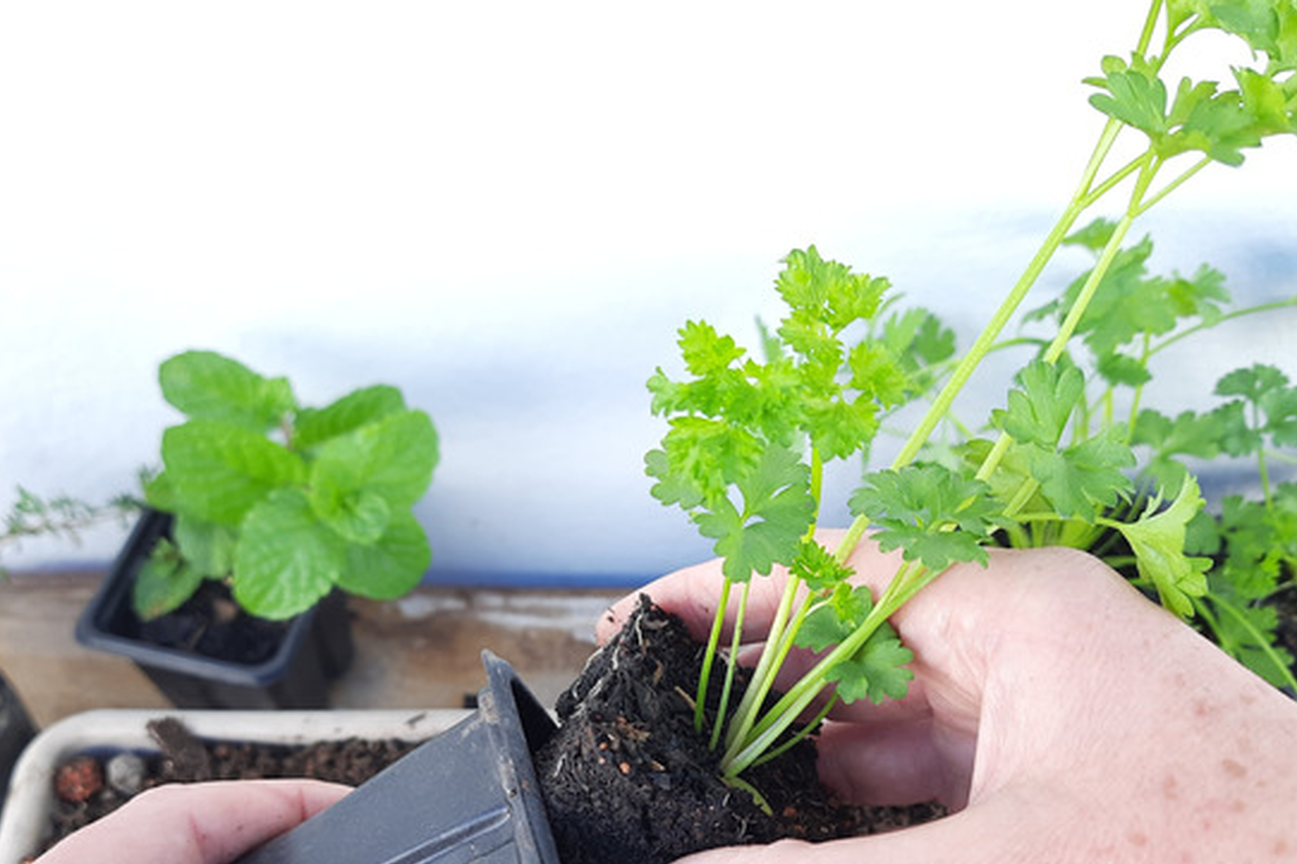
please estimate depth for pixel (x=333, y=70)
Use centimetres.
roughly 35.2 cm
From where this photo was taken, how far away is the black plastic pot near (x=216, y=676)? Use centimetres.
roughly 43.3 cm
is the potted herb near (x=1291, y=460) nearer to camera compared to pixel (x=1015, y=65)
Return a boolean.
false
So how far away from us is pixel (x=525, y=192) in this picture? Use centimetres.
roughly 37.9 cm
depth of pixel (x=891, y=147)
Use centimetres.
roughly 35.9 cm
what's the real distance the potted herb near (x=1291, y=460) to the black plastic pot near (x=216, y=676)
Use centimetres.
roughly 34.4 cm
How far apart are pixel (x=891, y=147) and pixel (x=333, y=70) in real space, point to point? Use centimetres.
roughly 14.8 cm
